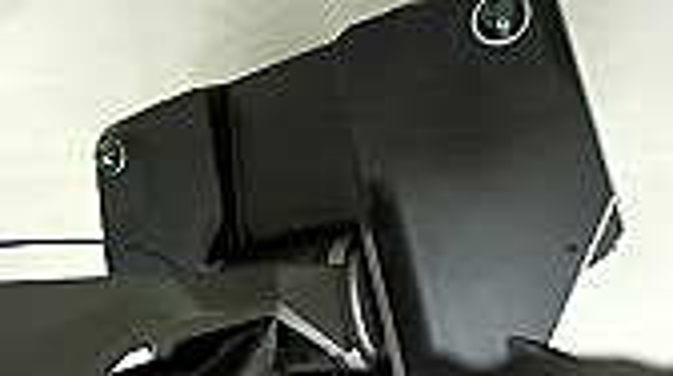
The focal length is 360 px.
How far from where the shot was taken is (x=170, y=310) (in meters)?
0.178

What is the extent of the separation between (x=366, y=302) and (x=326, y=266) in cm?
5.4

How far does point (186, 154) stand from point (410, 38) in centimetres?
32.3

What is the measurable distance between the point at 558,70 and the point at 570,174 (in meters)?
0.098

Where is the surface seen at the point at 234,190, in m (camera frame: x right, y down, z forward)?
(-0.137, 0.004, 0.489)

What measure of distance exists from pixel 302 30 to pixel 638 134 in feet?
1.952

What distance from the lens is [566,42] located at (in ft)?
1.104

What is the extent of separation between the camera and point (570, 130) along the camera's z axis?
33.5cm

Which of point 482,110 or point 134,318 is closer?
point 134,318

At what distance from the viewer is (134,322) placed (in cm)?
16.4

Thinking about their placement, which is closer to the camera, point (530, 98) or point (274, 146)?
point (530, 98)

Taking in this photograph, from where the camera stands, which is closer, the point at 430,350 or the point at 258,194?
the point at 430,350

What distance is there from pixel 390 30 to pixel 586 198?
25.5 centimetres

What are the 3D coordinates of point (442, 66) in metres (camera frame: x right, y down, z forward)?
(0.110, -0.125, 0.371)

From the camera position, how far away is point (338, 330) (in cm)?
30.7

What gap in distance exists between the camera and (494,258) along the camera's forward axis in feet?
1.164

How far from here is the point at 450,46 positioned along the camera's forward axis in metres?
0.369

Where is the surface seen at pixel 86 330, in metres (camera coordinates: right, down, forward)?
(-0.104, 0.060, 0.150)

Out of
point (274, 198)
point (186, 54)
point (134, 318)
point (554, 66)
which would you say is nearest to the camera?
point (134, 318)

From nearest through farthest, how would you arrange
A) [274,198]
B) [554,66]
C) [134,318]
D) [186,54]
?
[134,318], [554,66], [274,198], [186,54]

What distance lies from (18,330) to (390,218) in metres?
0.301

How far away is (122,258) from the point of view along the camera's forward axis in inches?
20.93

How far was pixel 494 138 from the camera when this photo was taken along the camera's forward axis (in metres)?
0.357
